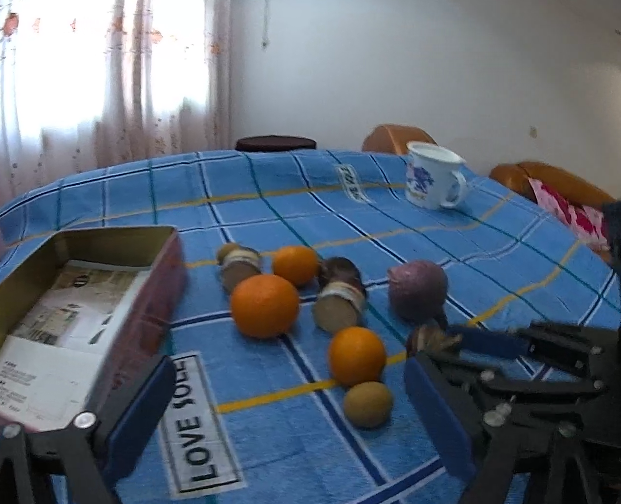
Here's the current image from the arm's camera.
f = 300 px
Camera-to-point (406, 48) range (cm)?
About 200 centimeters.

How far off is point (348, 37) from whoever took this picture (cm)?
Roughly 201 centimeters from the viewpoint.

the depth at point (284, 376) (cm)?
Looks like 17 centimeters.

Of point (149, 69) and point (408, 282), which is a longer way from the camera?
My answer is point (149, 69).

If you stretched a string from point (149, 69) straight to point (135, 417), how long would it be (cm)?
Estimated: 174 centimeters.

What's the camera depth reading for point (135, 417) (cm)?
Depth: 6 centimeters.

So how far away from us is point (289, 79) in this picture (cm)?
Maybe 224 centimeters.

